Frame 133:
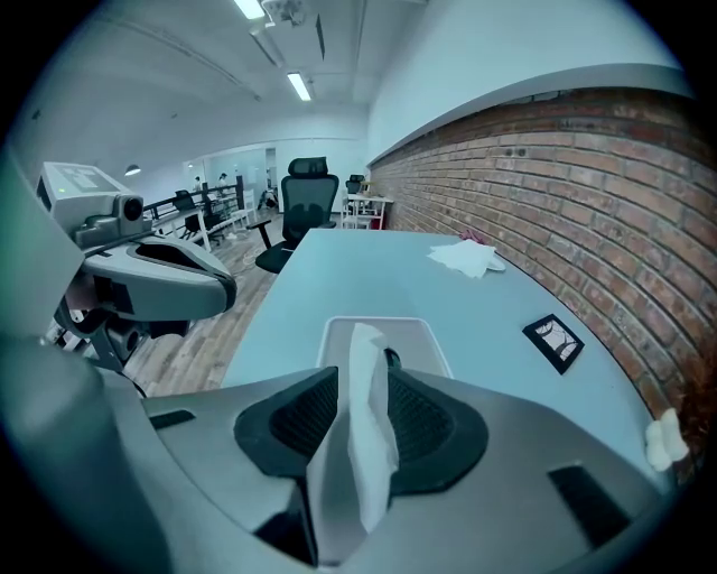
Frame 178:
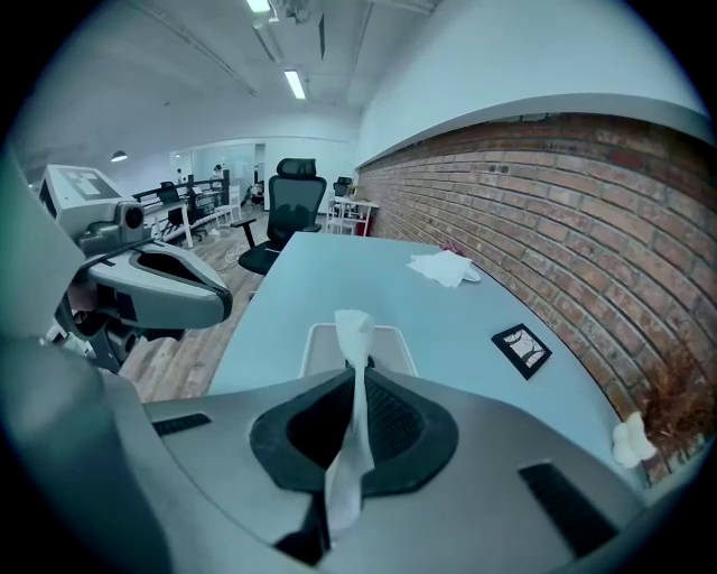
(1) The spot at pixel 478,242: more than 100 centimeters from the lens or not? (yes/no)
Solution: no
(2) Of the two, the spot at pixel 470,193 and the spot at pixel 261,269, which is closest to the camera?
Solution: I'd say the spot at pixel 470,193.
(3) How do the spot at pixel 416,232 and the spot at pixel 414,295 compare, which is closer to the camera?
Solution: Pretty sure it's the spot at pixel 414,295.
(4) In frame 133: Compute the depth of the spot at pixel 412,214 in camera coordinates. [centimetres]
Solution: It's about 153.7 centimeters away.
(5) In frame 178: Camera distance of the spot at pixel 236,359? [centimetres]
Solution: It's 19.7 centimeters away.
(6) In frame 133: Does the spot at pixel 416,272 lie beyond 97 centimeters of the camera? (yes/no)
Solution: no
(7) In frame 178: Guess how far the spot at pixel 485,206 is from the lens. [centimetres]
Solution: Looks like 62.8 centimeters.
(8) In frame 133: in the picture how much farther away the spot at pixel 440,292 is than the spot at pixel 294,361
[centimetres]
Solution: Roughly 14.8 centimeters.
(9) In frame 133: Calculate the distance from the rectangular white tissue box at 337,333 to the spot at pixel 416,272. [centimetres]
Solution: About 30.4 centimeters apart.
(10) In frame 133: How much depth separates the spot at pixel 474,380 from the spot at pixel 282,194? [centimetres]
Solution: Looks like 112.3 centimeters.
